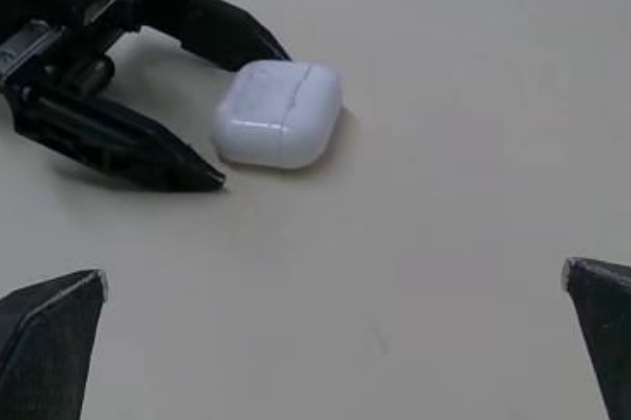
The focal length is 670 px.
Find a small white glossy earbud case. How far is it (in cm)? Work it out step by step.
Location: (278, 110)
Edge pixels: (218, 106), (334, 120)
Apparent size = sqrt((334 - 218)^2 + (120 - 106)^2) = 117 px
True size: about 4.5 cm
Distance = focal length * true size / apparent size = 670 * 4.5 / 117 = 25.8 cm
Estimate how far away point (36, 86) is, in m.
0.245
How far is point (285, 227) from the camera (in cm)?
23.3
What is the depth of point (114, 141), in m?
0.244
